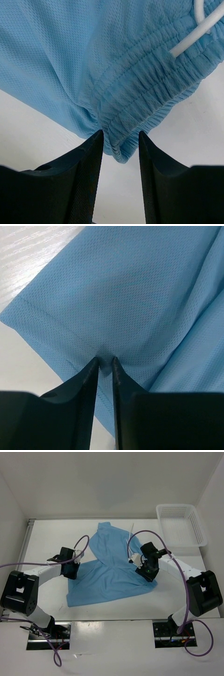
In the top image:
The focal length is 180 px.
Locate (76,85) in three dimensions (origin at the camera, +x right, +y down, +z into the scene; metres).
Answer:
(-0.030, -0.023, 0.161)

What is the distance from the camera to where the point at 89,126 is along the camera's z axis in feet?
0.616

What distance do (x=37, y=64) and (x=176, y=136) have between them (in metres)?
0.167

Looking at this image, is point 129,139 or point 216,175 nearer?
point 216,175

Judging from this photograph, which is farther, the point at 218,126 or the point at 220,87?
the point at 218,126

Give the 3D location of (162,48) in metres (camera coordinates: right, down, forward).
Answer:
(0.035, -0.045, 0.126)

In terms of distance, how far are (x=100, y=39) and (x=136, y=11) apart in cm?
3.1

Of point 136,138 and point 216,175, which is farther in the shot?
point 136,138

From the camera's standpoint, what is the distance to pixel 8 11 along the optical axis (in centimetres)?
13.5

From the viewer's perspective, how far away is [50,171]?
2.74 inches

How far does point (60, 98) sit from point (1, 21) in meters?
0.070

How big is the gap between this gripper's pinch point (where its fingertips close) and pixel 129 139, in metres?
0.022

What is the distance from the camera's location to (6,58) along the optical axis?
0.490ft

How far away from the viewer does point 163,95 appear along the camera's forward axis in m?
0.133

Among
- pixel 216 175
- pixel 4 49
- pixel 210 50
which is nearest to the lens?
pixel 216 175

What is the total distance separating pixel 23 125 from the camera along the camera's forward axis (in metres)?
0.206

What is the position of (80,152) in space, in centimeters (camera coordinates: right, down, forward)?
(-1.7, 2.1, 9.8)

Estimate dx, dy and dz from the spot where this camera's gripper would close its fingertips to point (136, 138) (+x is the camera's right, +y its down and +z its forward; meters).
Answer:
(0.016, 0.007, 0.021)

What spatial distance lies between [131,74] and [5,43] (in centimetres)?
9.9

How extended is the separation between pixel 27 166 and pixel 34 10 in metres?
0.196

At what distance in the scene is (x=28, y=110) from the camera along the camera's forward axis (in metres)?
0.194

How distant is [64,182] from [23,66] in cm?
12.1

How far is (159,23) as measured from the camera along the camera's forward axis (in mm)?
124

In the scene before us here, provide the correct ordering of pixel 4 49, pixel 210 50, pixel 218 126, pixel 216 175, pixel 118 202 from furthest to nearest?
pixel 118 202 → pixel 218 126 → pixel 4 49 → pixel 210 50 → pixel 216 175

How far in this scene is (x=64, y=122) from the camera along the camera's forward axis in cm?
19.0

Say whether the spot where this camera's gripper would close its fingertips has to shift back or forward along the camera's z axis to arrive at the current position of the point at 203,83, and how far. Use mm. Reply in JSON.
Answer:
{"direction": "forward", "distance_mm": 23}

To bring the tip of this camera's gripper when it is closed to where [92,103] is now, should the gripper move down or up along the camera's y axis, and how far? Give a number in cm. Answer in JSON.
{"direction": "up", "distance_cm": 2.5}
